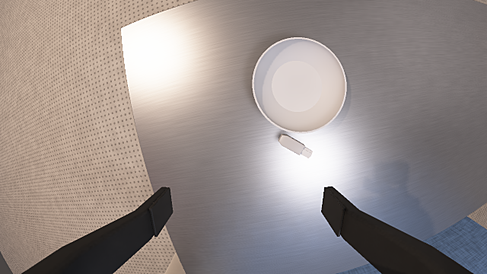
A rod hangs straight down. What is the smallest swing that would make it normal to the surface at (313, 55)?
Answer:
42°
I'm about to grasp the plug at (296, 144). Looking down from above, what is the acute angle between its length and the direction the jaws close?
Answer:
29°
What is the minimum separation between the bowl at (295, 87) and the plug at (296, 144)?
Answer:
1.4 cm
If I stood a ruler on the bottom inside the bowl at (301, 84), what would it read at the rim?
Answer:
2.7 cm
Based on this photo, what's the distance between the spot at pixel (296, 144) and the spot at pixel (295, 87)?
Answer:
7.7 cm
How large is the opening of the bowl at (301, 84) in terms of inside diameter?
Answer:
11.6 cm
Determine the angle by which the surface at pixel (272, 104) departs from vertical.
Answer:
53°
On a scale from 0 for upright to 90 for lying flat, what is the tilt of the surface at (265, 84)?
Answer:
53°
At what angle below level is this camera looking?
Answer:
80°
